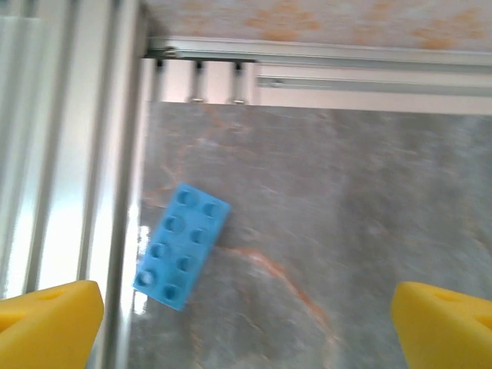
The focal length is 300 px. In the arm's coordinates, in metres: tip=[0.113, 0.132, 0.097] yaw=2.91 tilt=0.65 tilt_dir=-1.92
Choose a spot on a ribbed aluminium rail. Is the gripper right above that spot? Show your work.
Ribbed aluminium rail: pixel (70, 154)
Where the gripper would land: (235, 272)
Offset right in the image: about -0.105 m
Offset up in the image: about 0.075 m
Image right, in the arm's axes = (cos(yaw), sin(yaw)) = (cos(2.91), sin(2.91)) = (-0.973, 0.230)
Image up, in the arm's axes = (-sin(yaw), cos(yaw)) = (-0.230, -0.973)
Move = offset right * image right + offset up * image up = -0.105 * (-0.973, 0.230) + 0.075 * (-0.230, -0.973) = (0.085, -0.097) m
New position = tip + move = (0.113, 0.132) + (0.085, -0.097) = (0.198, 0.035) m
Length of the move = sqrt(0.085^2 + (-0.097)^2) = 0.129 m
Lined up (within 0.02 m)? 0.129 >= 0.02, so no
